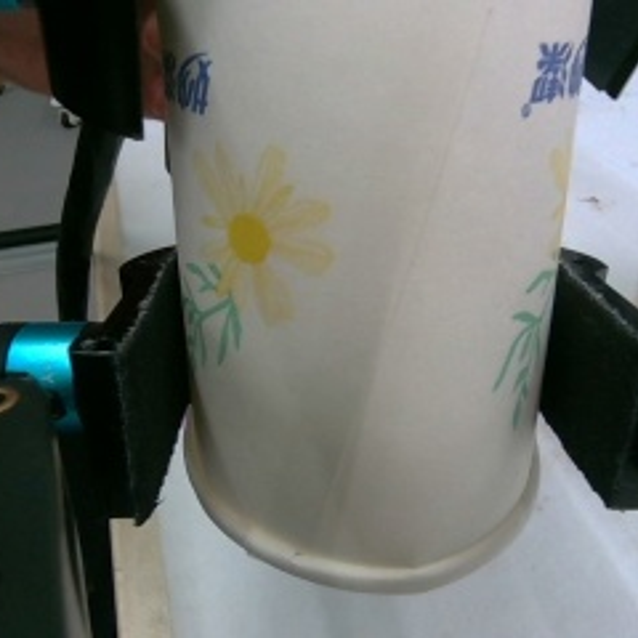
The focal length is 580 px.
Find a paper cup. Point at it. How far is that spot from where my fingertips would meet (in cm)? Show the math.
Where the fingertips would meet: pixel (356, 352), depth ≈ 11.2 cm
Paper cup: pixel (370, 123), depth ≈ 6.8 cm
Forward = object depth - fingertip depth = 6.8 - 11.2 = -4.4 cm
Right of the fingertips ≈ -0.2 cm
Down from the fingertips ≈ -2.9 cm
Distance = sqrt(forward^2 + right^2 + down^2) = sqrt((-4.4)^2 + (-0.2)^2 + (-2.9)^2) = 5.3 cm
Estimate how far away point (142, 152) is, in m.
0.387
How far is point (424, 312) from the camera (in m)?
0.076
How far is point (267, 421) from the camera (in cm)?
8.5
